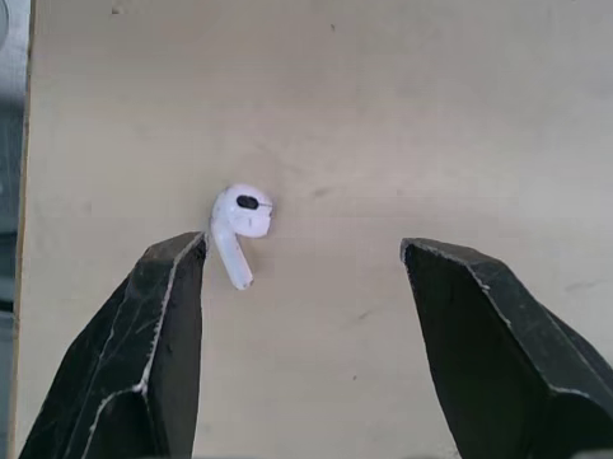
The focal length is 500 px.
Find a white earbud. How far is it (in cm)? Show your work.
Position in the image: (242, 210)
Opposite edges: (225, 267), (250, 187)
Span in the image = √((250 − 225)² + (267 − 187)²) = 84 px
Real span ≈ 2.4 cm
Distance = focal length × real span / span in the image = 500 × 2.4 / 84 = 14.3 cm
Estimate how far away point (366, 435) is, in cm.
14.0
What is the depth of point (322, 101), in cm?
13.9
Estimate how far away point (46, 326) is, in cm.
14.2
